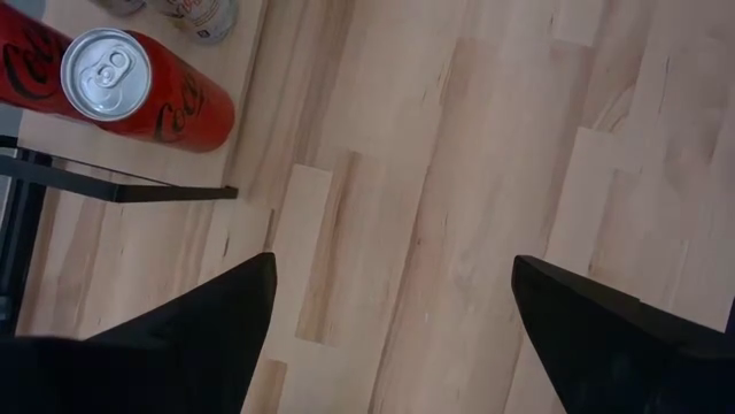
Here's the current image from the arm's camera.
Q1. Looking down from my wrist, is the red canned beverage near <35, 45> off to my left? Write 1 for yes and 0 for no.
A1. 1

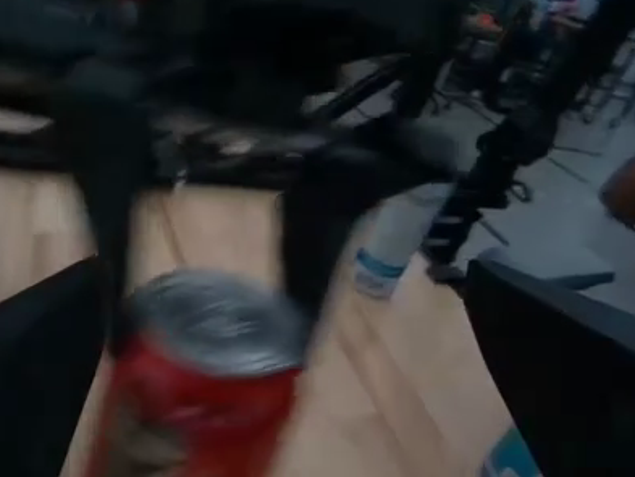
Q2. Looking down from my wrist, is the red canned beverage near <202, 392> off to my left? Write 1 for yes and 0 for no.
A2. 1

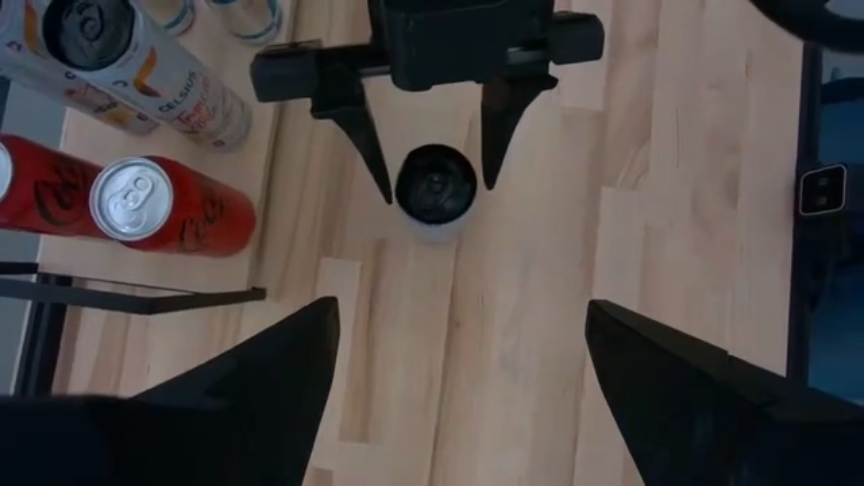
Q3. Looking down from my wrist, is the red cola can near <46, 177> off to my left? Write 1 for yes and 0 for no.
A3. 1

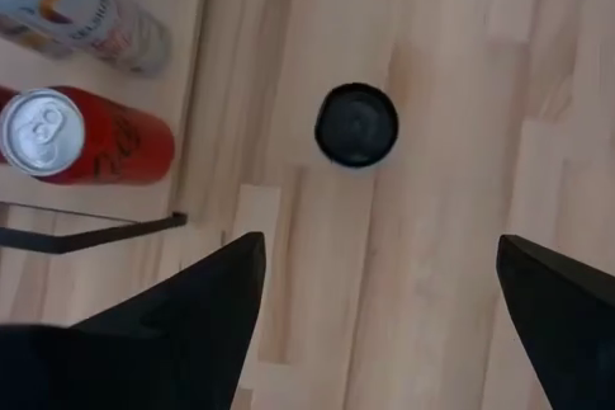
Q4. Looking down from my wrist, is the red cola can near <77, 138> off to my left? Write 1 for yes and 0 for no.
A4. 1

